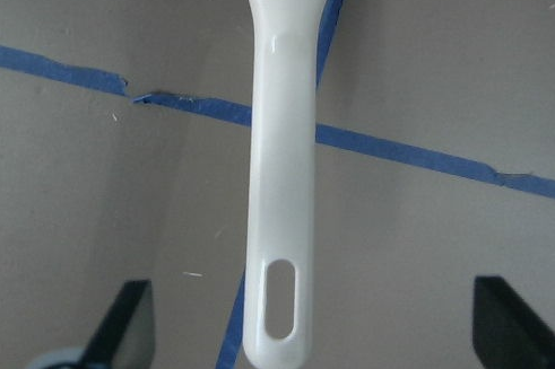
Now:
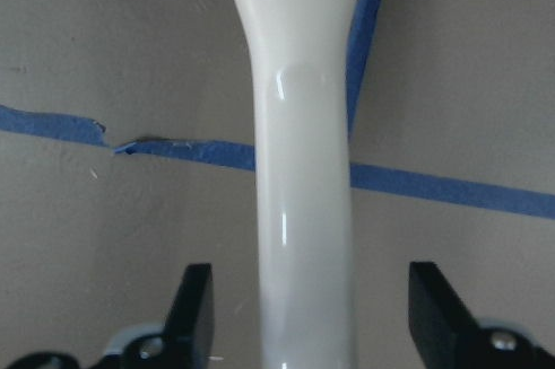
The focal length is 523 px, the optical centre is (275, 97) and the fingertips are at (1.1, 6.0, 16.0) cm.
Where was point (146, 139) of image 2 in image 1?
[159, 93]
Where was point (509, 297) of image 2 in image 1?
[424, 235]
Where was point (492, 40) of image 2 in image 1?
[421, 37]
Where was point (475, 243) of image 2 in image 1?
[401, 191]
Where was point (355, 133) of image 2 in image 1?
[318, 98]
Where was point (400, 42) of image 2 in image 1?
[355, 34]
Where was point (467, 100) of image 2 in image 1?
[401, 81]
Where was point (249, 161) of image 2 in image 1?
[236, 116]
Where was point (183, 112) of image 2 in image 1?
[189, 74]
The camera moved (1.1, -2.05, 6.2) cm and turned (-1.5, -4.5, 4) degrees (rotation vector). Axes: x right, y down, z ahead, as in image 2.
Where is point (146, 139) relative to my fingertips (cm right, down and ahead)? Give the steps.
In image 1: (159, 93)
Lens distortion: small
Without the rotation = (159, 93) rotated by (1.5, 4.5, -4) degrees = (201, 86)
Disparity in x = 201 - 146 = 55 px
Pixels from centre = 201 - 275 = -74 px
Depth = (focal length · move right - pixels from centre · move ahead) / disparity = (523 · 1.1 - (-74) · 6.2) / 55 = (575.3 - (-458.8)) / 55 = 1034.1 / 55 = 18.8 cm
Right of the camera = (x - centre x) · depth / focal length = (146 - 275) · 18.8 / 523 = -4.6 cm
Down from the camera = (y - centre y) · depth / focal length = (139 - 97) · 18.8 / 523 = 1.5 cm
From the fingertips = (right, down, depth) - fingertips = (-4.6, 1.5, 18.8) - (1.1, 6.0, 16.0) = (-5.7, -4.5, 2.8) cm
Between the fingers? no
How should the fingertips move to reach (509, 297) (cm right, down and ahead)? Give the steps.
In image 1: (424, 235)
Lens distortion: small
Without the rotation = (424, 235) rotated by (1.5, 4.5, -4) degrees = (477, 212)
Disparity in y = 212 - 297 = -85 px
Pixels from centre = 212 - 97 = 115 px
Depth = (focal length · move down - pixels from centre · move ahead) / disparity = (523 · (-2.05) - 115 · 6.2) / (-85) = (-1072.15 - 713) / (-85) = -1785.15 / (-85) = 21.0 cm
Right of the camera = (x - centre x) · depth / focal length = (509 - 275) · 21.0 / 523 = 9.4 cm
Down from the camera = (y - centre y) · depth / focal length = (297 - 97) · 21.0 / 523 = 8.0 cm
From the fingertips = (right, down, depth) - fingertips = (9.4, 8.0, 21.0) - (1.1, 6.0, 16.0) = (8.3, 2.0, 5.0) cm
Between the fingers? no
